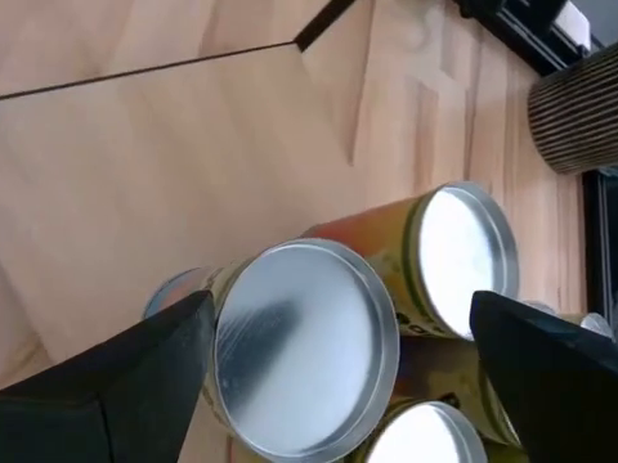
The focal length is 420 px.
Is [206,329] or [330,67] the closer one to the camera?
[206,329]

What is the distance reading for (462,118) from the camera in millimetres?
436

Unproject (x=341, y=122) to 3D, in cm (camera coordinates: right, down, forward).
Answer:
(2.7, -8.9, 34.1)

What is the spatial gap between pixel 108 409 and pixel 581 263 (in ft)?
2.00

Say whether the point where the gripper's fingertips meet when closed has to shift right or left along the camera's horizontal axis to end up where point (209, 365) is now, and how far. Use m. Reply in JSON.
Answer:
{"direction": "left", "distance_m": 0.038}

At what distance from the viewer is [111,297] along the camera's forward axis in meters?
0.18

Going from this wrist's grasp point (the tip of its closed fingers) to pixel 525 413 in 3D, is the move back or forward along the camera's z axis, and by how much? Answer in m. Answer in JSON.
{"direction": "back", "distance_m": 0.024}

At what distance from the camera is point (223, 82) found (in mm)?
234

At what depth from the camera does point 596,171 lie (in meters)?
0.56

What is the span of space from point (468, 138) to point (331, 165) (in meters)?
0.23

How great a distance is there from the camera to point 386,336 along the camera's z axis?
0.14 metres

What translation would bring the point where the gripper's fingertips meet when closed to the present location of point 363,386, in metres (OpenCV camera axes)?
(0.006, 0.031, 0.024)

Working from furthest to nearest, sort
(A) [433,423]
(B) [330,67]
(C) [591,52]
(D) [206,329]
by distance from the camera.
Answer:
(C) [591,52], (B) [330,67], (A) [433,423], (D) [206,329]

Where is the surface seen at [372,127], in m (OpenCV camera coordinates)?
(0.055, -0.089, 0.359)

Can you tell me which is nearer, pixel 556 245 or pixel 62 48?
pixel 62 48

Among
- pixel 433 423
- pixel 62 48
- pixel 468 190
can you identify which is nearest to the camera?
pixel 433 423

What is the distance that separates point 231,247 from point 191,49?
147mm

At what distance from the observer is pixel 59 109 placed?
0.19 m

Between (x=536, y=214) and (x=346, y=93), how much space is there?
29.0 cm

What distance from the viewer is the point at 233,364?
0.372ft

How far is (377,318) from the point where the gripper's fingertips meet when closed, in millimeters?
37

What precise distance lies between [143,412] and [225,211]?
15.6cm

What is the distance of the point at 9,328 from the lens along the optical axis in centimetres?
19.9

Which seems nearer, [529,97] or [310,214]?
[310,214]

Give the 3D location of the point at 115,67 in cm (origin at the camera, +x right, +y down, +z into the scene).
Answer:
(-11.5, -9.8, 24.7)

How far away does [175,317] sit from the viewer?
0.286 ft

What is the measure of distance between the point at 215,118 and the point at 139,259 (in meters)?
0.09
